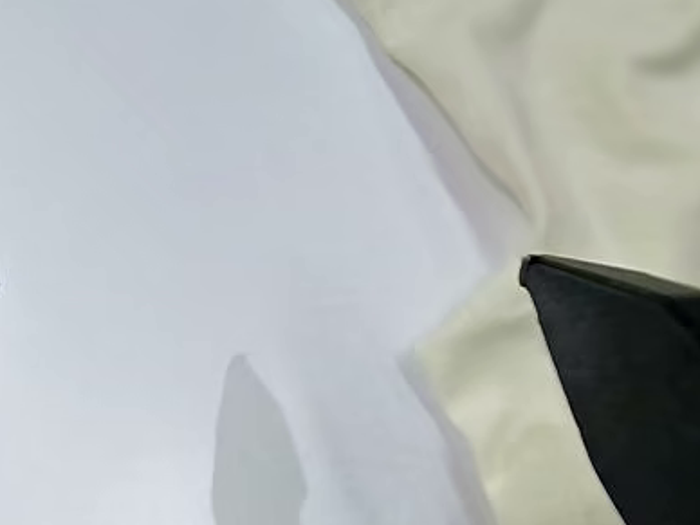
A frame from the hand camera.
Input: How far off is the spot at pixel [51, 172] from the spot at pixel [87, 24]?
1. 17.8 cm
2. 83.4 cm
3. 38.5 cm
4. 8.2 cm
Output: 4
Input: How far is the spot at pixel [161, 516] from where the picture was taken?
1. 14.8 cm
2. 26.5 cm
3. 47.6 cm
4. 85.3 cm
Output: 1
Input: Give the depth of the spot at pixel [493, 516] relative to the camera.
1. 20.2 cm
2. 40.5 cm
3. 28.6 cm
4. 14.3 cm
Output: 4
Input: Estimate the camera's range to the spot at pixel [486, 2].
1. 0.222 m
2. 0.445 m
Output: 1
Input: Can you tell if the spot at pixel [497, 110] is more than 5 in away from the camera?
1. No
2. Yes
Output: 2
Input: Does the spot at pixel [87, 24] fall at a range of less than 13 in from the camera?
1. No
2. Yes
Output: 2
